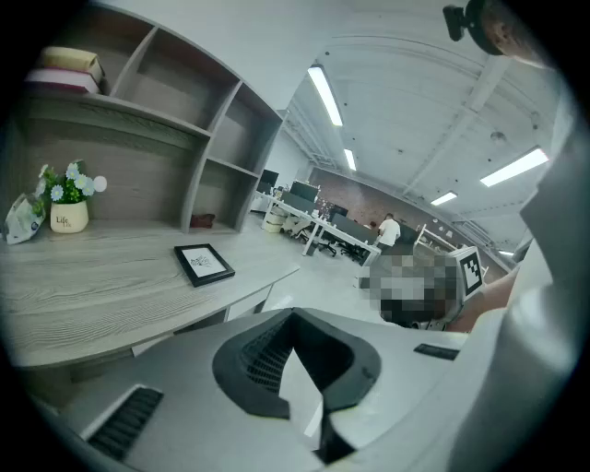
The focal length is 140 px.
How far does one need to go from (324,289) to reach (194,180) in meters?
1.88

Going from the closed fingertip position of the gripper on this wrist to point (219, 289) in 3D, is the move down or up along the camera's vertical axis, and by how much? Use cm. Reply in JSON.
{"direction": "down", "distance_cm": 7.5}

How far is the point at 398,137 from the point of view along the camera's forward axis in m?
2.07

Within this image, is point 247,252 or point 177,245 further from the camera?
point 247,252

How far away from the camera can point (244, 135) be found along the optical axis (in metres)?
0.54

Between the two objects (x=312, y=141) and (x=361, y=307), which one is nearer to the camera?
(x=361, y=307)

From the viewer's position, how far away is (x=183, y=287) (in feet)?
0.80

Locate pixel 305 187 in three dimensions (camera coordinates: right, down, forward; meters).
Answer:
(0.195, -1.002, 2.836)

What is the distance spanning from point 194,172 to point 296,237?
3092mm

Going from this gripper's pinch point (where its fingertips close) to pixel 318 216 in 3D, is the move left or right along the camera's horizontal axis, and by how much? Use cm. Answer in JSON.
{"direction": "right", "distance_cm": 44.1}

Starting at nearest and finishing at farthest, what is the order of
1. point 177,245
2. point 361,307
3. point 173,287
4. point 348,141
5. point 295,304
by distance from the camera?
point 173,287 → point 177,245 → point 295,304 → point 361,307 → point 348,141

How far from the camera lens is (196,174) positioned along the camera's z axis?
0.37 m

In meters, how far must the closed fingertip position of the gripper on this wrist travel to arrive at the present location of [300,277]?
1.87

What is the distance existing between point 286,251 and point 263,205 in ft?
8.59

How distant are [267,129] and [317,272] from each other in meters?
2.09

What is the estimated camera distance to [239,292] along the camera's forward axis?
30.9cm

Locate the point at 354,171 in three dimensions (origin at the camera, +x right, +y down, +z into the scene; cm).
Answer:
(219.2, -242.2, 475.6)

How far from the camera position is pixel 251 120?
0.52m

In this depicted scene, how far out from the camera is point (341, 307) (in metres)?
1.58

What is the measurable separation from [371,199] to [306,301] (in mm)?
4879

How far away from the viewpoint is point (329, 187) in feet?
17.85

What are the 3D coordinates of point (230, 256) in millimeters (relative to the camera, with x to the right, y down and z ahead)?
(-218, 72, 429)

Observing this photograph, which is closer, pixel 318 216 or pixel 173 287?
pixel 173 287

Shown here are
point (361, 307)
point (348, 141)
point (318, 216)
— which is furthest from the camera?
point (348, 141)

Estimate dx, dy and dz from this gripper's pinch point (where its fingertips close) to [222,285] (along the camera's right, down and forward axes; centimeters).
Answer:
(-18.8, 7.0, 19.5)

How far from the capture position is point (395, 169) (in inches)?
127.39

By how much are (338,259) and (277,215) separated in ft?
6.15
